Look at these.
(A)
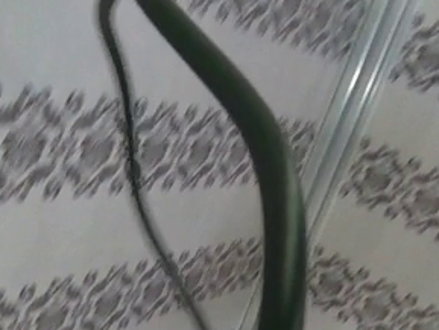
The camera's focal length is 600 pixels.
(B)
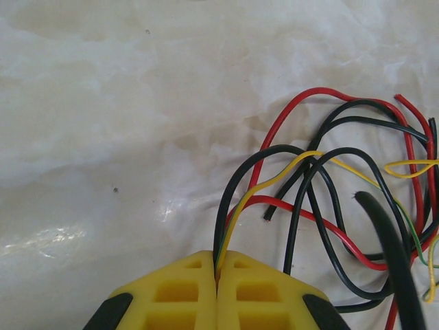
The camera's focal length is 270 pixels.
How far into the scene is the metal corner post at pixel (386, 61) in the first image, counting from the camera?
Approx. 644 mm
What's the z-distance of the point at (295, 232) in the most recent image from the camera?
Approx. 124 mm
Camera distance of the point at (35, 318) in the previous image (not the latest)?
Approx. 415 mm
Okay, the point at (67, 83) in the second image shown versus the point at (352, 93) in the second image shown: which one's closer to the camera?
The point at (67, 83) in the second image shown
